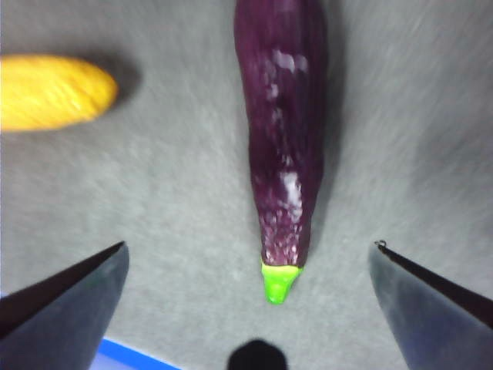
1. To place a cup beside the eggplant at [281, 46] on the side away from the yellow corn cob at [50, 92], should it go left or right of the eggplant at [281, 46] in the image?
Right.
2. If someone named the wrong side of the eggplant at [281, 46] for the yellow corn cob at [50, 92] from the camera's view, which side would a correction say: right or left?
Left.
